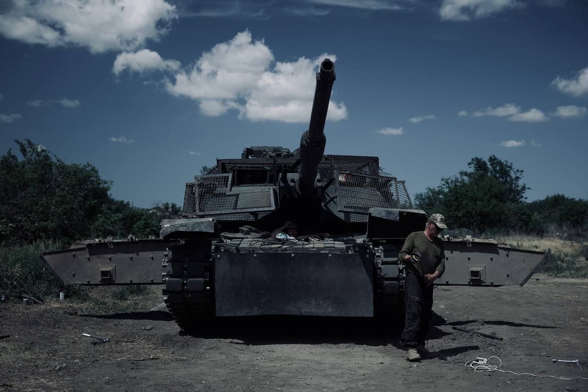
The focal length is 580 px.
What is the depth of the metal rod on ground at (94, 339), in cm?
657.0
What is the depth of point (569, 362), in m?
5.42
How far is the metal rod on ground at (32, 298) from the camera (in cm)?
900.8
